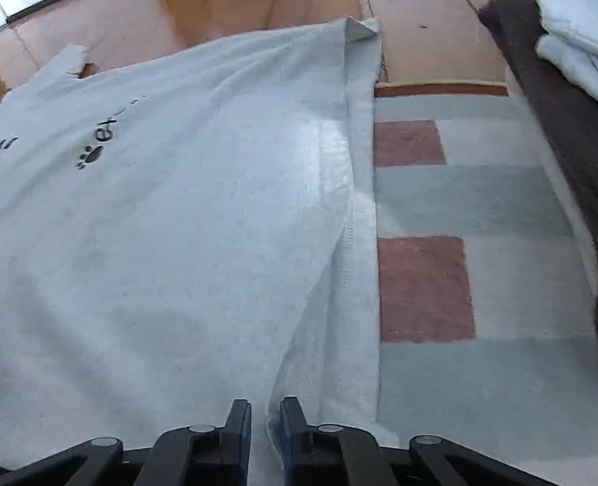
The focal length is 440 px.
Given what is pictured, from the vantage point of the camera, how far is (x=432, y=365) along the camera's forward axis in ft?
0.64

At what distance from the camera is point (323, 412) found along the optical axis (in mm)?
191

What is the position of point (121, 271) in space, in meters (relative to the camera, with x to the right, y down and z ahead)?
(-0.119, 0.017, 0.282)

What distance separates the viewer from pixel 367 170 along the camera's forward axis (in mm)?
294

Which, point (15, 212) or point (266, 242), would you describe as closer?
point (266, 242)

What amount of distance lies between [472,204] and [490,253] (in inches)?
1.52

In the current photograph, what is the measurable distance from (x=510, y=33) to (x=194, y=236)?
23.9cm

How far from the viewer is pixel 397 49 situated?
42.6cm

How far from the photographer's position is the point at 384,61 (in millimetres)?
413

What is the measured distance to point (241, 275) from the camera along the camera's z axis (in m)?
0.26

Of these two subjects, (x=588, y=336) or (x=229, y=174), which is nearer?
(x=588, y=336)

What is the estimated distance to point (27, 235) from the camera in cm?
33.7

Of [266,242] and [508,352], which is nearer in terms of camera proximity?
[508,352]

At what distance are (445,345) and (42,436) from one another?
22.3 cm

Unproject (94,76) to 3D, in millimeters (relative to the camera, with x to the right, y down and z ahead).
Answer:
(-265, -231, 522)

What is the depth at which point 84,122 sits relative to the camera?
441 mm

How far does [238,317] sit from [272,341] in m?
0.03
